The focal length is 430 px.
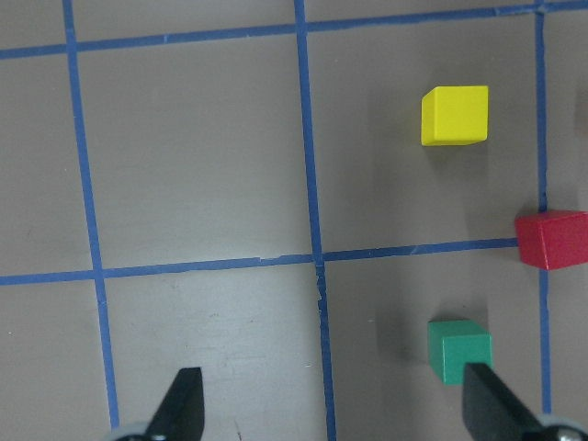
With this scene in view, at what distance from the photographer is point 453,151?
448 mm

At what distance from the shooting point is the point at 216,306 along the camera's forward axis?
463 millimetres

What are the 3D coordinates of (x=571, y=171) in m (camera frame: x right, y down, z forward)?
(0.291, -0.054, 0.449)

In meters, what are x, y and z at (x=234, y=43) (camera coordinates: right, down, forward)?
(-0.064, -0.184, 0.440)

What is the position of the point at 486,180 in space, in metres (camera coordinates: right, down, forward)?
(0.201, -0.044, 0.450)

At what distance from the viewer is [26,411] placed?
474 millimetres

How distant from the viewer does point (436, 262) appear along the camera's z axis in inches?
18.00

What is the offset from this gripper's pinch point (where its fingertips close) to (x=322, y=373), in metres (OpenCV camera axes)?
(0.016, 0.109, 0.308)

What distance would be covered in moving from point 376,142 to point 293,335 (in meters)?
0.23

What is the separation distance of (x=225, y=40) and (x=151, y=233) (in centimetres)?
21.7

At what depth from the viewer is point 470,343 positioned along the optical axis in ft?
1.36

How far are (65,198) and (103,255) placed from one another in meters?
0.07

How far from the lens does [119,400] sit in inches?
18.60

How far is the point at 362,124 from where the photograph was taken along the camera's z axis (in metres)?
0.45

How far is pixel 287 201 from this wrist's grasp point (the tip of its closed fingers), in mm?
305

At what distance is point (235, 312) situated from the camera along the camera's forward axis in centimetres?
46.3

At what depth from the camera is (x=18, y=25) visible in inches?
17.34

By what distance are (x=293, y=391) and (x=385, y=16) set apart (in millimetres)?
411

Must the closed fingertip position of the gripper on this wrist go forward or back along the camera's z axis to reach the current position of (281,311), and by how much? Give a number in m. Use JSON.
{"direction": "forward", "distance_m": 0.303}

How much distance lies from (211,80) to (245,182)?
11.1 cm

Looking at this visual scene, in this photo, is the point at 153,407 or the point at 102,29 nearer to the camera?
the point at 102,29

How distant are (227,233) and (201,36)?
0.21 metres

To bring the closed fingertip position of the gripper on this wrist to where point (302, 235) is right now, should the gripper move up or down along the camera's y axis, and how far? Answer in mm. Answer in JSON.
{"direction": "up", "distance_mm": 43}
